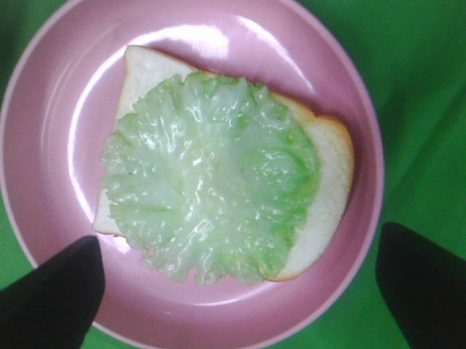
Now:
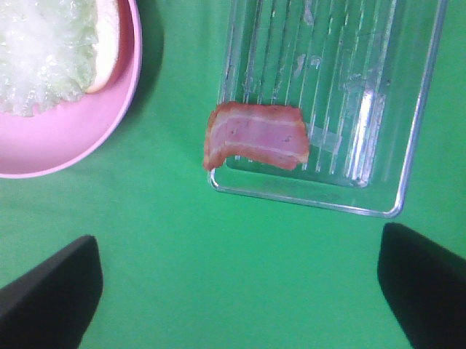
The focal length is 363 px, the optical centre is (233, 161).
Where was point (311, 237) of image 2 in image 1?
out of view
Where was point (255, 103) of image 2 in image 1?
out of view
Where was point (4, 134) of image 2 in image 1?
[130, 273]
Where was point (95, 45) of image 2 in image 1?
[298, 229]
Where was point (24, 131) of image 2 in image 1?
[157, 277]
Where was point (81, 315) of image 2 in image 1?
on the gripper
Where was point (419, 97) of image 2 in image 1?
out of view
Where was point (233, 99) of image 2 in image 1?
hidden
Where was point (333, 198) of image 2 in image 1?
out of view
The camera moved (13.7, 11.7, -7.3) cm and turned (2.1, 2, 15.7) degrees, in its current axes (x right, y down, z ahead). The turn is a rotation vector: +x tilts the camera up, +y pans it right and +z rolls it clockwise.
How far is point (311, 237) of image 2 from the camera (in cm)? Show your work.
Match in image 1: out of view, so can't triangulate
Estimated depth: about 30.5 cm
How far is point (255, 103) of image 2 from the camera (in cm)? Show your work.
Match in image 1: out of view, so can't triangulate
Estimated depth: about 29.0 cm
